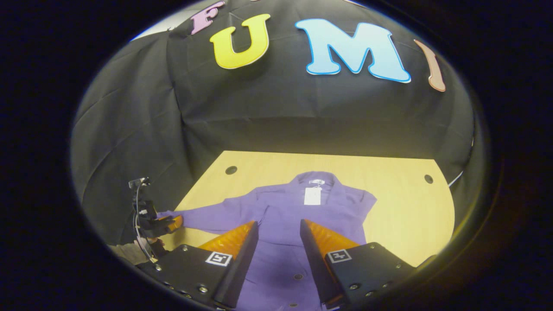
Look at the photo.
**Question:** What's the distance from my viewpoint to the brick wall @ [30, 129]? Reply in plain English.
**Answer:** I can't find the brick wall in this picture.

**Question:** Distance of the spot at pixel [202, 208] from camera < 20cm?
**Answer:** no

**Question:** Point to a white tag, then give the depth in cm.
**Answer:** [312, 195], 40.8cm

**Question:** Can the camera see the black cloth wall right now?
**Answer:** yes

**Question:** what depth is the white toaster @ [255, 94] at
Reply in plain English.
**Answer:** I don't see the white toaster anywhere in the frame.

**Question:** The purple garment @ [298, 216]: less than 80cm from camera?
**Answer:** yes

